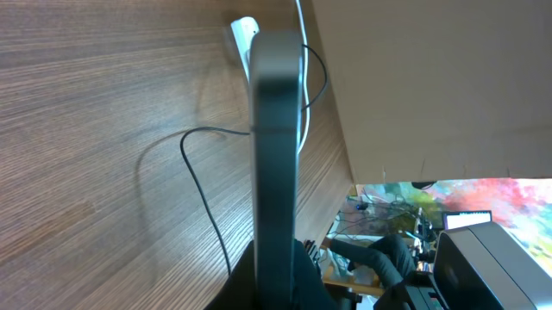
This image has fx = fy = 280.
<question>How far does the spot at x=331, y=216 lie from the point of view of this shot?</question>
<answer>~816 mm</answer>
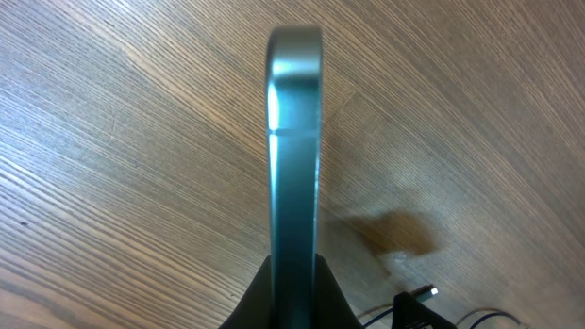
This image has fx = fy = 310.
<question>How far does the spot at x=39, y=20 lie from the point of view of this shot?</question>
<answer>~218 mm</answer>
